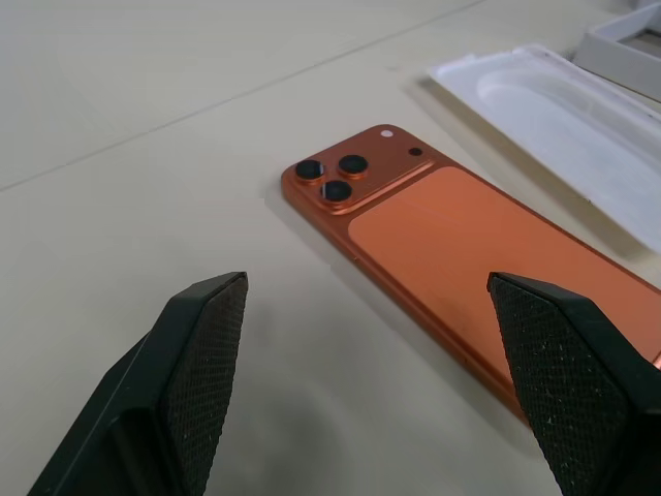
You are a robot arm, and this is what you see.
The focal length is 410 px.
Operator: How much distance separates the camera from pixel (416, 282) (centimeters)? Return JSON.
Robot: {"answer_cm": 14.4}
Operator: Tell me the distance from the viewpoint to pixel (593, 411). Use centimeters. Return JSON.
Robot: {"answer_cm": 6.2}
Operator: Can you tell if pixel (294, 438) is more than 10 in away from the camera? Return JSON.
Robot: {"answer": false}
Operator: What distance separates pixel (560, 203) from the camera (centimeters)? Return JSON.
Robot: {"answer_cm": 18.5}
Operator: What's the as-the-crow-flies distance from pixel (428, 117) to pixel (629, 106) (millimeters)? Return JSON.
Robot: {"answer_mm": 117}
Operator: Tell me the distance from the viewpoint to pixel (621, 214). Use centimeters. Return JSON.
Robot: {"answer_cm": 17.6}
